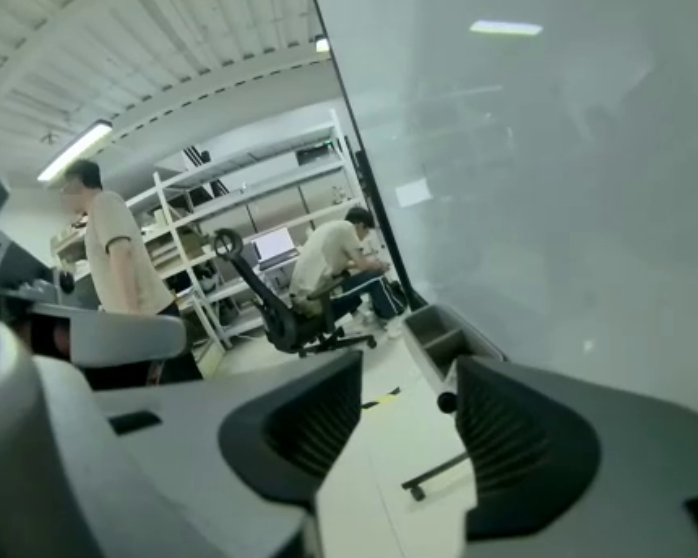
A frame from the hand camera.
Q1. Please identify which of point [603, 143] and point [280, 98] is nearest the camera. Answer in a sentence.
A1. Pretty sure it's point [603, 143].

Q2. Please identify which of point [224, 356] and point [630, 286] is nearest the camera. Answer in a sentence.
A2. Pretty sure it's point [630, 286].

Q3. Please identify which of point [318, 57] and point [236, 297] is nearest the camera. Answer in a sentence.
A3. Pretty sure it's point [318, 57].

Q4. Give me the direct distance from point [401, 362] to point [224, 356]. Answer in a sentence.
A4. I'd say 2.10 metres.

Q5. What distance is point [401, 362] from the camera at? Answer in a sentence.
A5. Point [401, 362] sits about 1.60 metres away.

